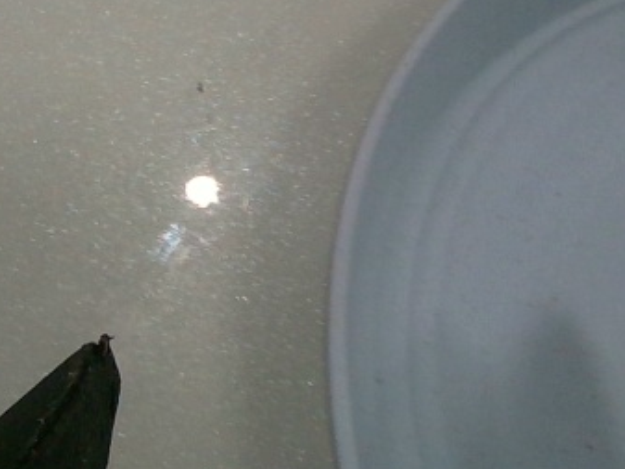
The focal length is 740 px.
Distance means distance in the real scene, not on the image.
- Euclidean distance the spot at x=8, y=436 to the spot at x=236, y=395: 2.2 inches
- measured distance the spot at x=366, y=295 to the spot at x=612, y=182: 2.5 inches
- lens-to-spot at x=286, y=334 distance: 5.4 inches
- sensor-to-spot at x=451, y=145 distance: 5.5 inches
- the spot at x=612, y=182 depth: 5.8 inches
